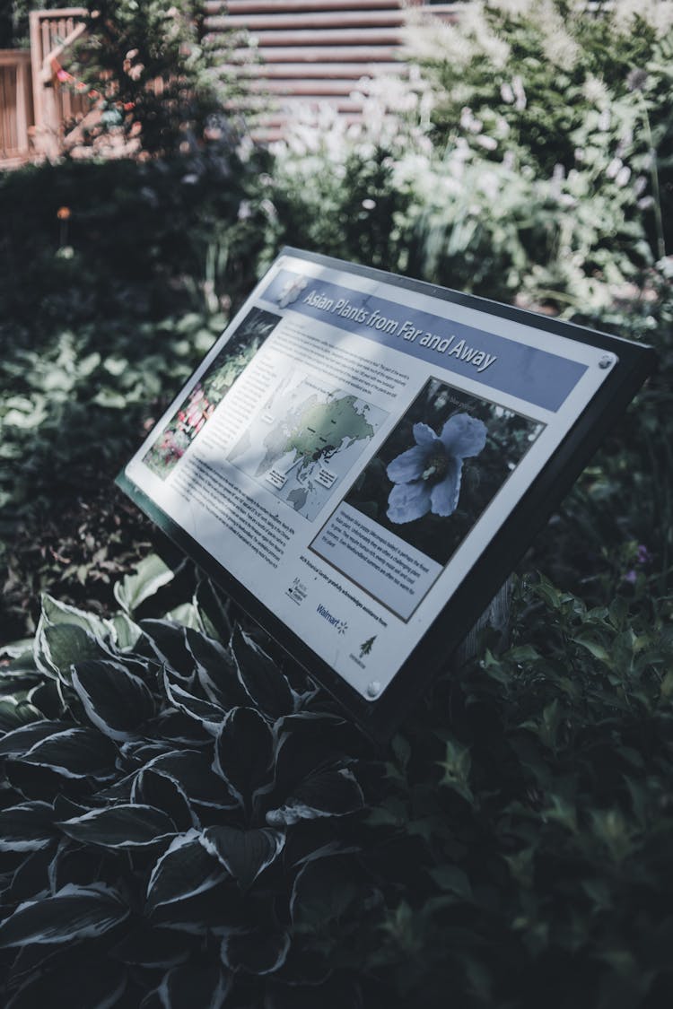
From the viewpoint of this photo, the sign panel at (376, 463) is 1.111 meters away.
